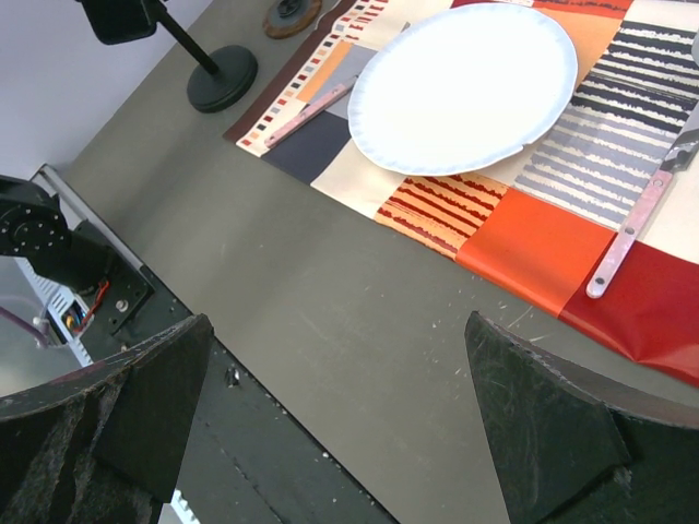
> Estimate how far the white plate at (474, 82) sits to the left or right of the gripper tips.
Right 0.128 m.
> Do you need to move left to be aligned with the knife at (678, 158)?
Nope.
> How far should I advance the hand so its fingertips are level with the knife at (678, 158)?
0.194 m.
> From the tips of the fingers, how far forward along the approach axis is the white plate?
0.328 m.
